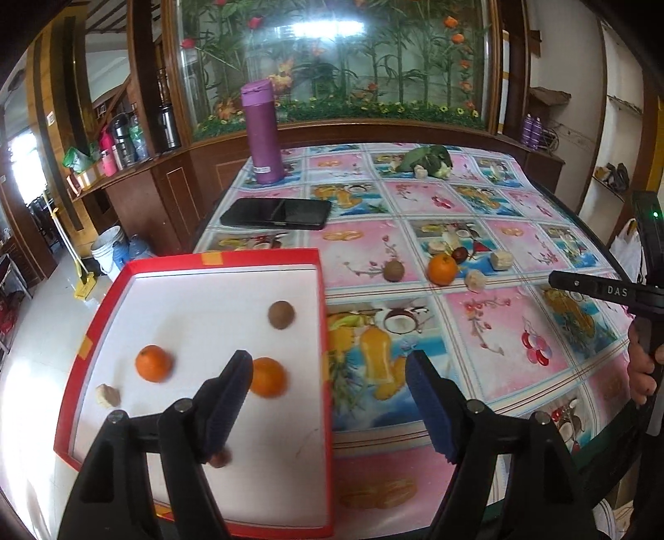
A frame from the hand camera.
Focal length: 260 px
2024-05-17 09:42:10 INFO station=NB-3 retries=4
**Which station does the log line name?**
NB-3

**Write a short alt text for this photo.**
A black gripper reaches over a red-rimmed white tray holding oranges and other small items on a fruit-patterned tablecloth.

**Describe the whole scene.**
A table covered in a fruit-patterned cloth holds a red-edged white tray with oranges and other small round items, along with more produce, a dark phone and a purple bottle. Behind it is a wood-framed glass panel with plants and flowers, and a cleaning tool and bucket stand on the shiny floor to the left. A hand at the right holds another black device, and two black gripper fingers reach in from the bottom.

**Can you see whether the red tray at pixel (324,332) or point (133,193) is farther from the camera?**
I'd go with point (133,193).

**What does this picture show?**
It shows a table with a colourful fruit-print cover, a tray of produce, a phone and a purple bottle, seen from behind a pair of black gripper fingers.

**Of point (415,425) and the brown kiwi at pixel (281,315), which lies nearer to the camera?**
Point (415,425) is closer to the camera.

